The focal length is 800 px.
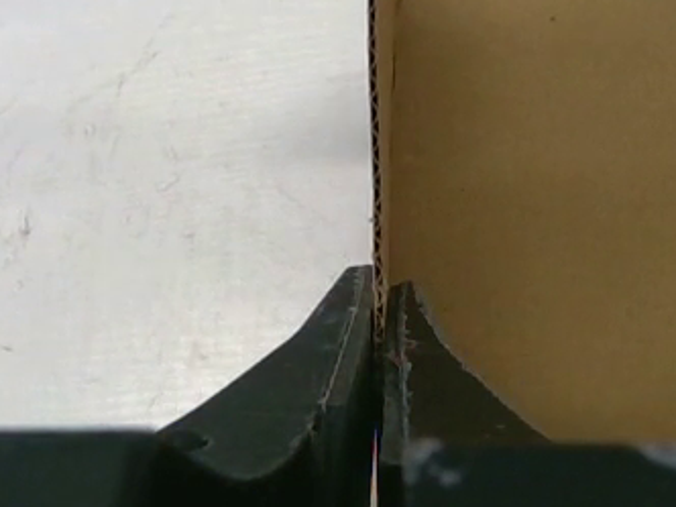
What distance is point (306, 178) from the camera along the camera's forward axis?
12.52 inches

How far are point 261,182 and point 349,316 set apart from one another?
0.680 ft

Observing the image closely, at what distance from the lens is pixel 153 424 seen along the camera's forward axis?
0.988 feet

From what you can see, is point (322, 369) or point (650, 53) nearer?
point (322, 369)

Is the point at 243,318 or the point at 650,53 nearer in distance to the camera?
the point at 650,53

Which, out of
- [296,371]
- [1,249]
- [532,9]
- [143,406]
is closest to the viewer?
[296,371]

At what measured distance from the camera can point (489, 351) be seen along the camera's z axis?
0.644ft

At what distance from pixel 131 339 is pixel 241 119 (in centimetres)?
9.6

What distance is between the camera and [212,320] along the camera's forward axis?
0.308 meters

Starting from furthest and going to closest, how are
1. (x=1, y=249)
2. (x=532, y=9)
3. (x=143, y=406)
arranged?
(x=1, y=249)
(x=143, y=406)
(x=532, y=9)

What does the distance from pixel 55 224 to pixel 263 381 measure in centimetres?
25.4

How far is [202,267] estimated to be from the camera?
1.031 feet

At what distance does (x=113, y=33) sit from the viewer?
1.133 feet

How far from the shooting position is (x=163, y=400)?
11.95 inches

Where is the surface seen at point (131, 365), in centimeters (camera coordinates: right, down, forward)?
(-7.6, 4.1, 30.8)

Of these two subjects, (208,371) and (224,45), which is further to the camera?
(224,45)

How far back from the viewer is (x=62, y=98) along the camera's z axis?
341mm

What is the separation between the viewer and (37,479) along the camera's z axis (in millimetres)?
34

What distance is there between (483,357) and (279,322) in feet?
0.402

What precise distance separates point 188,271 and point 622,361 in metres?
0.175

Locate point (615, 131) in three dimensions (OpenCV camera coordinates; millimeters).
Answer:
(68, -30, 188)

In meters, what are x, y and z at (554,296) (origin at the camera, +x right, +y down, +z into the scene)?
(0.053, 0.011, 0.194)

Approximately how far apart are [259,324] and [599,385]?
14.4 cm
